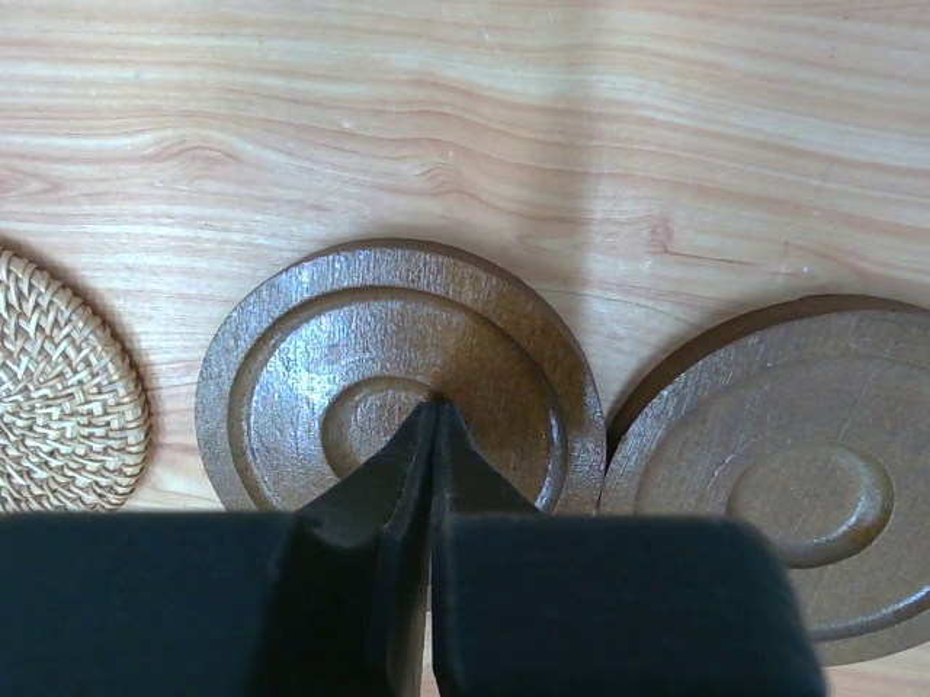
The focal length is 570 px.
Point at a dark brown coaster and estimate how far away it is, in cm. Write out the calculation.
Pixel: (375, 327)
Opposite edges: (201, 373), (590, 377)
Apparent size = √((590 − 201)² + (377 − 373)²) = 389 px
Real size ≈ 9.9 cm
Depth = focal length × real size / apparent size = 570 × 9.9 / 389 = 14.5 cm
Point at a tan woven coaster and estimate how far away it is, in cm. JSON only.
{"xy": [73, 398], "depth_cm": 16.1}
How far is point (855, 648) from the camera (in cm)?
16.0
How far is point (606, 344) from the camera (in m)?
0.14
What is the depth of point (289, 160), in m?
0.14
